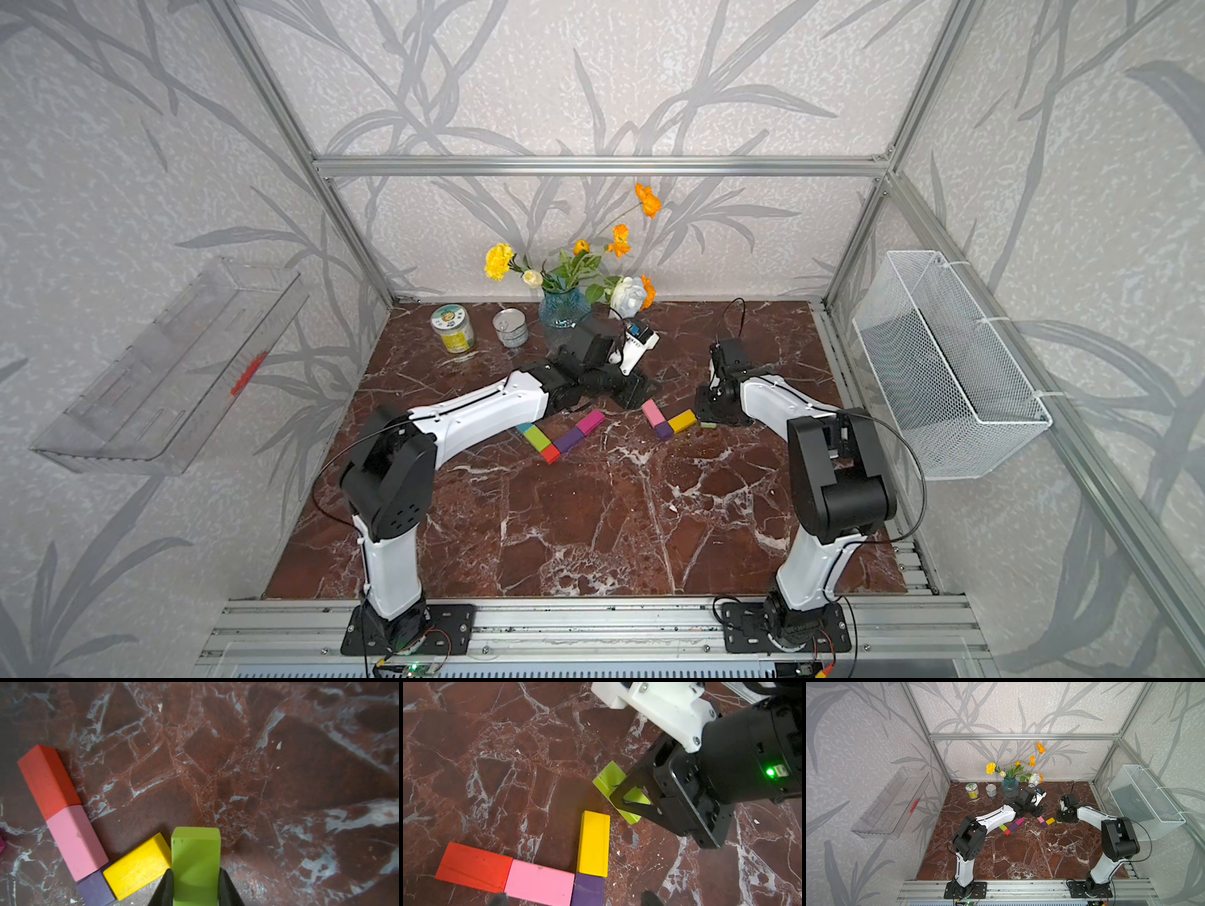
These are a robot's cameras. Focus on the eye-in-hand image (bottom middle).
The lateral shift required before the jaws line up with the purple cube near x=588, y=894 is 0.5 inches right.
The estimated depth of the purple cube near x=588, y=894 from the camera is 8.7 inches.
